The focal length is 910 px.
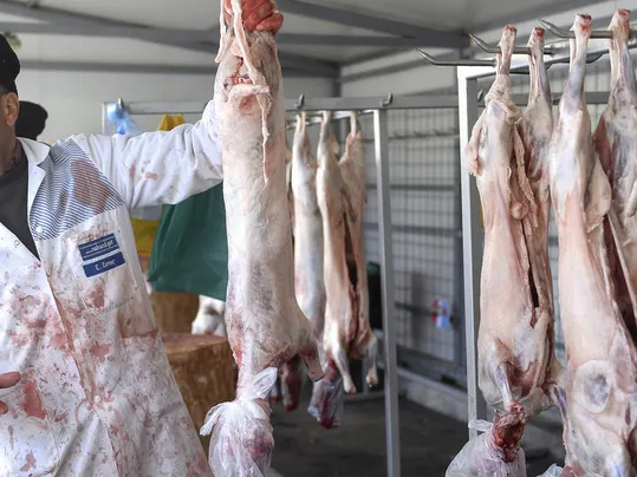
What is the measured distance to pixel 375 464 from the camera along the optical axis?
6698 mm

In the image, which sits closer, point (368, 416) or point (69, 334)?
point (69, 334)

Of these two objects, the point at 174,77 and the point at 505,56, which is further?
the point at 174,77

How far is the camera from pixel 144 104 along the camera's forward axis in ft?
12.3

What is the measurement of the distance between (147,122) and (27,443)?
8.15 m

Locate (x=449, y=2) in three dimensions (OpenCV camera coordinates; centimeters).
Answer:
(106, -191, 737)

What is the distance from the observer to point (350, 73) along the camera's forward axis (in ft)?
35.0

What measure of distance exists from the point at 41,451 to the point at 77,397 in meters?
0.17

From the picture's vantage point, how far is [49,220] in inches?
99.8

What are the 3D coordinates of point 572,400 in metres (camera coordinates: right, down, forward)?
(0.54, 0.35, 1.93)

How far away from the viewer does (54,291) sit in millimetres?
2500

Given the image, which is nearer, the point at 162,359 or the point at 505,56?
the point at 505,56

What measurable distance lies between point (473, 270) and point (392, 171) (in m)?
7.14

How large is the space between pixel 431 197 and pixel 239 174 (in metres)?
6.60

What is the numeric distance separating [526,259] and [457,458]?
538 millimetres

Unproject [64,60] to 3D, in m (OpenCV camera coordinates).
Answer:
(-2.85, -2.00, 10.18)

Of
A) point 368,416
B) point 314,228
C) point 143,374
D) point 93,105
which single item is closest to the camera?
point 143,374

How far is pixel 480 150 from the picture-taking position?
229 centimetres

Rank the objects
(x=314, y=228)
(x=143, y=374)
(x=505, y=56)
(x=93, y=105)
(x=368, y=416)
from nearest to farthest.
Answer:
(x=505, y=56)
(x=143, y=374)
(x=314, y=228)
(x=368, y=416)
(x=93, y=105)

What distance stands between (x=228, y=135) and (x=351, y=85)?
8630mm

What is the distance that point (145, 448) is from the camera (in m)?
2.60

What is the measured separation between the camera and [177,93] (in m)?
10.6

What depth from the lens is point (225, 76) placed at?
2.28 m
